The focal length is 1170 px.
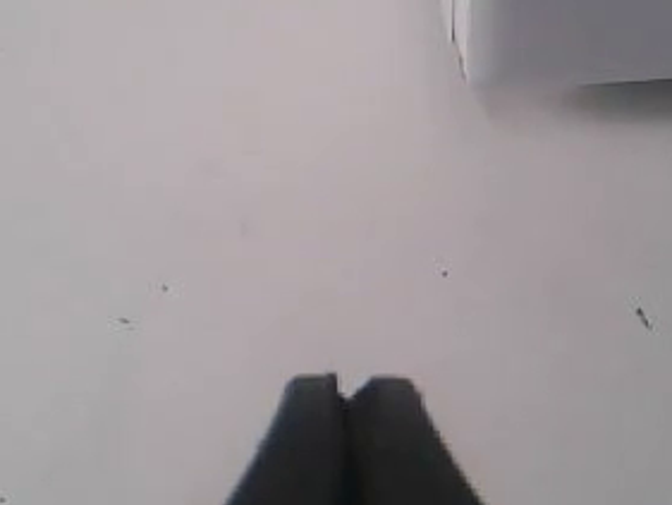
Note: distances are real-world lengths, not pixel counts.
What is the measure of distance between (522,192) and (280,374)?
0.100m

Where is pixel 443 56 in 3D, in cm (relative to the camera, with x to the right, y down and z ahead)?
(3.9, -7.1, 41.9)

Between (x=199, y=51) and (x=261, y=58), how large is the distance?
0.024 metres

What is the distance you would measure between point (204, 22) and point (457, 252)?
159 millimetres

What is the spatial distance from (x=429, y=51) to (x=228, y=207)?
10.7 centimetres

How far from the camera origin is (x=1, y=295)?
0.339 metres

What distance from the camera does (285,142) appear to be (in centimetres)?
38.6

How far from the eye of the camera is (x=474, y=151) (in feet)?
1.238

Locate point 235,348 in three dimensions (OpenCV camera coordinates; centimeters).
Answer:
(-2.7, 2.6, 32.0)

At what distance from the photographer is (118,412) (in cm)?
30.5

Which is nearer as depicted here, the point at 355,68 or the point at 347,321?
the point at 347,321

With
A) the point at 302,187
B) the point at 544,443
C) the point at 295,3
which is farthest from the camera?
the point at 295,3

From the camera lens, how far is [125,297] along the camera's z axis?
336 millimetres

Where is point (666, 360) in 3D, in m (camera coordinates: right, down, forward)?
(0.085, 0.027, 0.309)

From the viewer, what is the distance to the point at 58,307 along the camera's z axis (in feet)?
1.097

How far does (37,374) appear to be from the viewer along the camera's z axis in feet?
1.036

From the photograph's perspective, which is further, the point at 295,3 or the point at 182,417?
the point at 295,3

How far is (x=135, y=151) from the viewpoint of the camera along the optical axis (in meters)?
0.386

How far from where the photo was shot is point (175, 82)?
0.416 m

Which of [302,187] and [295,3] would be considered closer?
[302,187]

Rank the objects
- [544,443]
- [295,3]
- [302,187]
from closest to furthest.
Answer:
[544,443]
[302,187]
[295,3]

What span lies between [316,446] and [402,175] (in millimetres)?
273

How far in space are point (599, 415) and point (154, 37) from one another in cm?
22.9
